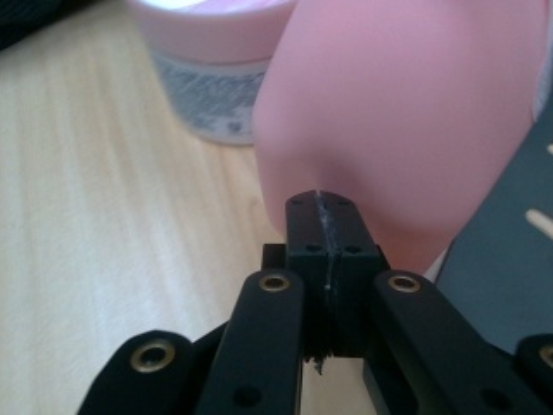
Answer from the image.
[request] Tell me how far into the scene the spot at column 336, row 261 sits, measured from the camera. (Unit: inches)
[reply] around 3.1 in
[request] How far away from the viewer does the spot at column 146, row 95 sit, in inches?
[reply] around 8.3 in
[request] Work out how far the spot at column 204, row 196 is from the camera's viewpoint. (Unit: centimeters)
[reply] around 17.4 cm
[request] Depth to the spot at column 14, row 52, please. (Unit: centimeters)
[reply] around 23.9 cm
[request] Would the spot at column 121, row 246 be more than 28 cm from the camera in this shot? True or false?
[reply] false
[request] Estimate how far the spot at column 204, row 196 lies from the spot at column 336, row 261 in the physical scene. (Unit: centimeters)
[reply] around 10.7 cm
